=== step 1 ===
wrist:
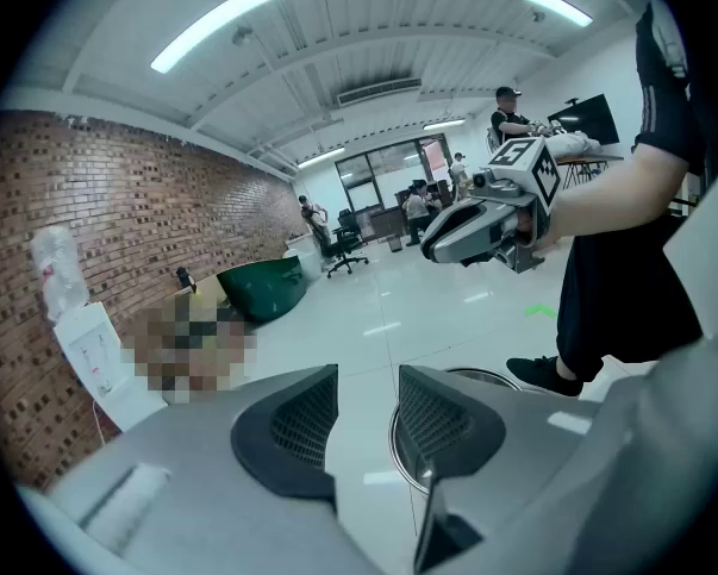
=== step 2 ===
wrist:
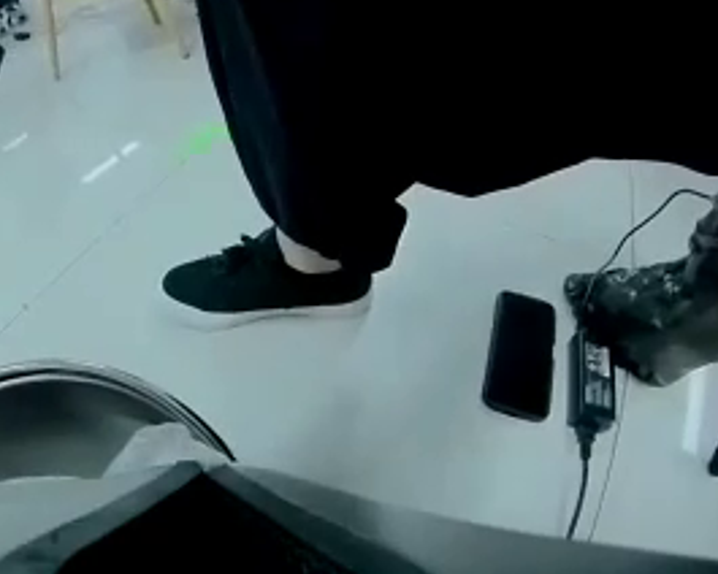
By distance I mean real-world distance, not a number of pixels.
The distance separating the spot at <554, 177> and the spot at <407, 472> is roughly 0.61 meters.
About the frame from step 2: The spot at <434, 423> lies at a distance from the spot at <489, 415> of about 0.07 meters.
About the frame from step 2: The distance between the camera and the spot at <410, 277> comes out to 0.61 meters.
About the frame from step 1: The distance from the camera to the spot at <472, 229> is 0.16 meters.
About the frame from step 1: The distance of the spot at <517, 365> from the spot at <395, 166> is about 5.41 meters.
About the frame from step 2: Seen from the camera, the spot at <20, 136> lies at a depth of 0.81 meters.
